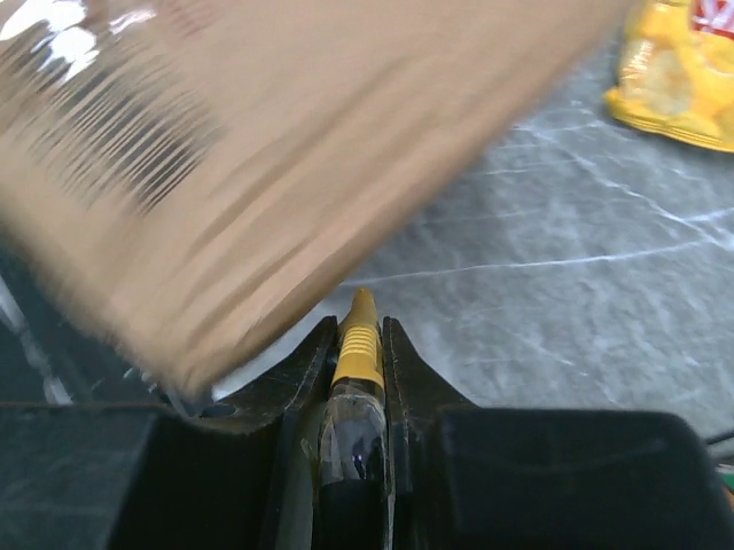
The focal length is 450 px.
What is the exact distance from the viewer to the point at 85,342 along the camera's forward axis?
0.344 metres

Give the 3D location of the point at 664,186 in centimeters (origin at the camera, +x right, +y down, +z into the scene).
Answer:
(23.3, -7.0, 36.0)

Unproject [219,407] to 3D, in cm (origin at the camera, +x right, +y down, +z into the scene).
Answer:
(-2.7, 2.3, 7.7)

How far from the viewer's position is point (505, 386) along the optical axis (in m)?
0.360

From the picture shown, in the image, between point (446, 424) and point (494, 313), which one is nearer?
point (446, 424)

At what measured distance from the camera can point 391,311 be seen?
13.96 inches

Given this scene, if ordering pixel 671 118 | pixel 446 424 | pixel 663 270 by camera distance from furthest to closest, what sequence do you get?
1. pixel 663 270
2. pixel 671 118
3. pixel 446 424

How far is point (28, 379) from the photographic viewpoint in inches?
13.46

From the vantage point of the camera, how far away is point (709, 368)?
0.367 metres

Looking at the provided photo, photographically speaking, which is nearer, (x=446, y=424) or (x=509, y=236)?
(x=446, y=424)

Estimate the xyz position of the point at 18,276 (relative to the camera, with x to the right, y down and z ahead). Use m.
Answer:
(-0.272, 0.003, 0.340)

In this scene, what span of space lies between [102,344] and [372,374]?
32.6 centimetres

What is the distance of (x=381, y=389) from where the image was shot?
0.308ft

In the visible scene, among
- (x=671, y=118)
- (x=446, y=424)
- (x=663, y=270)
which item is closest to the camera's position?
(x=446, y=424)

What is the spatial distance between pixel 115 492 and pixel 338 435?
57mm

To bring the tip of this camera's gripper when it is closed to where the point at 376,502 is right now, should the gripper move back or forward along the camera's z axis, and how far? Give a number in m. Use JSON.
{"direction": "back", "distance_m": 0.071}

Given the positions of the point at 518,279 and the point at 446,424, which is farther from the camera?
the point at 518,279

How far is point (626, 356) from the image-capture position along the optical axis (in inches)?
14.31

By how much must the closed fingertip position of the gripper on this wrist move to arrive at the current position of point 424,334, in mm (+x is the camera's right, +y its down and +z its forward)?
(44, 30, 207)

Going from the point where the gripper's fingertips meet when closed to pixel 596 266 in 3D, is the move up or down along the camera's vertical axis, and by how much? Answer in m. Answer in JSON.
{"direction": "up", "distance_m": 0.023}

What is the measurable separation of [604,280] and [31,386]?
0.457 m

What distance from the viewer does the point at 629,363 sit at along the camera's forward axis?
364 mm

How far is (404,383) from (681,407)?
14.97 inches

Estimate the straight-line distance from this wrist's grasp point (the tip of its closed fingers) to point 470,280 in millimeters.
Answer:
223

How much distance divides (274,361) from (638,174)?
1.069 feet

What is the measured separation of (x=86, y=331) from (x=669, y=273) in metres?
0.464

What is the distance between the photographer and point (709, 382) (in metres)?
0.367
